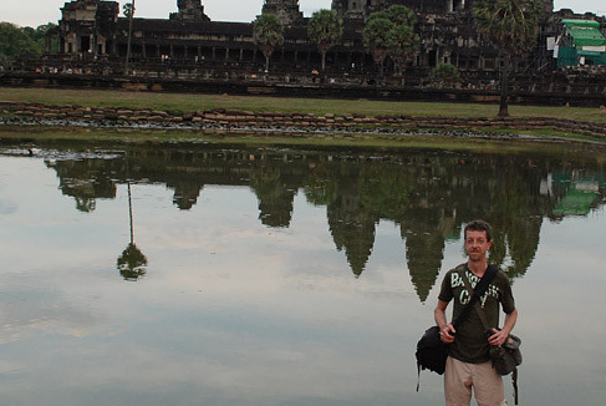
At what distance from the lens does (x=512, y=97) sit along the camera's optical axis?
62.4 m

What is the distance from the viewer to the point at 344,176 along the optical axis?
2306 centimetres

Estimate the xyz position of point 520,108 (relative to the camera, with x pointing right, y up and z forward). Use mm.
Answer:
(13907, 6001, 58272)

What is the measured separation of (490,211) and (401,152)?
13.7 m

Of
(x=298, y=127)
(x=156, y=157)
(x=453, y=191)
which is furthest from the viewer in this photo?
(x=298, y=127)

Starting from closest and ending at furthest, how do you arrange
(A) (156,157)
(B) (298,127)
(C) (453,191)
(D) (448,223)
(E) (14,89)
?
(D) (448,223) → (C) (453,191) → (A) (156,157) → (B) (298,127) → (E) (14,89)

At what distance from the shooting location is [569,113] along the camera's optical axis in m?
53.8

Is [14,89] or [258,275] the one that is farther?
[14,89]

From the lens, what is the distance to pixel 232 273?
11.5m

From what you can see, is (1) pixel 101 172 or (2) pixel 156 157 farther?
(2) pixel 156 157

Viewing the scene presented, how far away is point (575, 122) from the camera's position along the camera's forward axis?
45290 mm

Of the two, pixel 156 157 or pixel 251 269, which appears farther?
pixel 156 157

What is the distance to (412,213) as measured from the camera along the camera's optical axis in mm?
16943

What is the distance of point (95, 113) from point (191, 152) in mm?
15009

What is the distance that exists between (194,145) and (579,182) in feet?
43.1

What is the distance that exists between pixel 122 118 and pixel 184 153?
1445 cm

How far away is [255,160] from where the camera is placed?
87.2ft

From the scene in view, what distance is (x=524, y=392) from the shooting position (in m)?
7.64

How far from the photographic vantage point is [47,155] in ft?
84.8

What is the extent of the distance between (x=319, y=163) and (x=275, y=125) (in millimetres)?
16112

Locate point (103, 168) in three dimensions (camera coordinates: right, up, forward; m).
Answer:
(-4.78, 0.83, 22.78)

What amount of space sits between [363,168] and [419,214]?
8325 mm

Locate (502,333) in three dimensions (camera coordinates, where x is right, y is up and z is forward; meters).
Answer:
(1.26, -0.82, 5.82)
